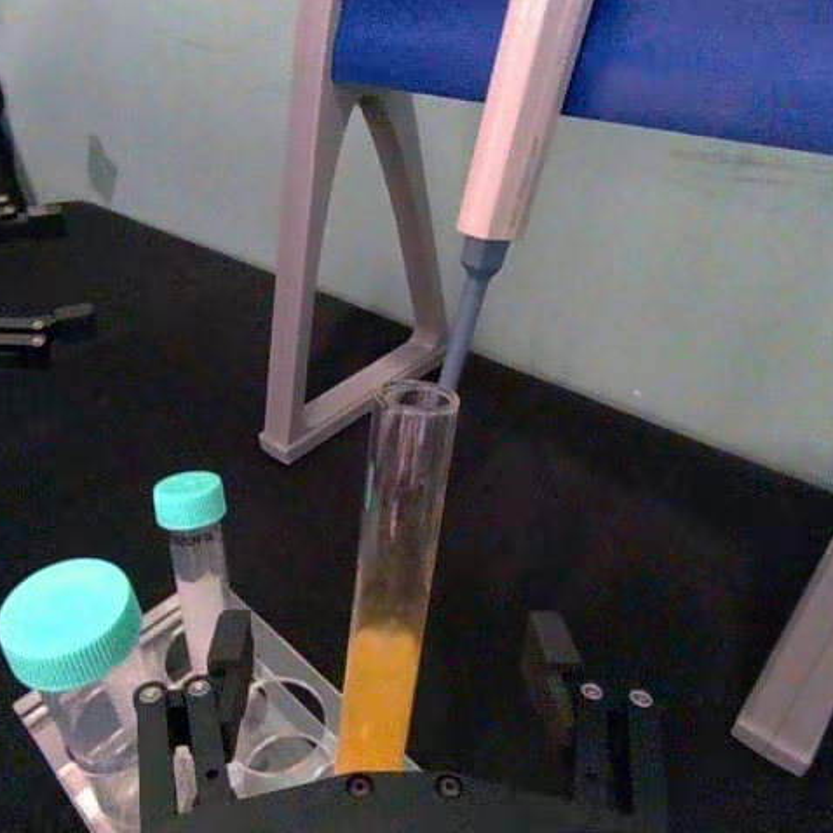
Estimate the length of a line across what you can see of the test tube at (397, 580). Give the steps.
Real size ≈ 1.8 cm
Opposite edges: (356, 574), (430, 585)
Apparent size = sqrt((430 - 356)^2 + (585 - 574)^2) = 75 px
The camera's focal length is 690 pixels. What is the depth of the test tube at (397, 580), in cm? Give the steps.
Depth = focal length * real size / apparent size = 690 * 1.8 / 75 = 16.6 cm
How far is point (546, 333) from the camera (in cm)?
45.8
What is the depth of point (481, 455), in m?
0.411
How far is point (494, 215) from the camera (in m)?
0.252
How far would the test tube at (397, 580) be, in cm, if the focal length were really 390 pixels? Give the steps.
Depth = focal length * real size / apparent size = 390 * 1.8 / 75 = 9.4 cm
